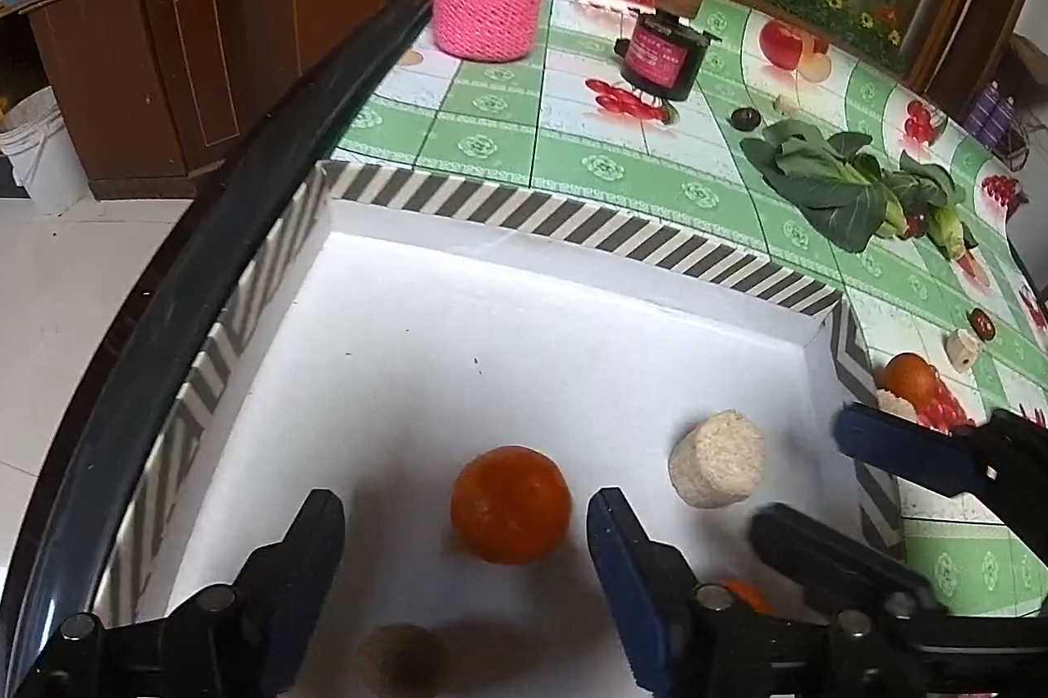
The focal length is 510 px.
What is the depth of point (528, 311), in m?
0.188
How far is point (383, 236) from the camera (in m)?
0.196
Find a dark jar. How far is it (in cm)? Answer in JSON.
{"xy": [664, 54], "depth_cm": 28.8}
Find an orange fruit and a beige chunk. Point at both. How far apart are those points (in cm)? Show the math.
Orange fruit: at (510, 509), depth ≈ 12.3 cm
Beige chunk: at (719, 461), depth ≈ 14.1 cm
Offset in the image plane ≈ 6.8 cm
Depth offset = 14.1 − 12.3 = 1.8 cm
Straight-line distance = √(offset in the image plane² + depth offset²) = √(6.8² + 1.8²) = 7.0 cm
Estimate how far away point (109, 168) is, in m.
1.155
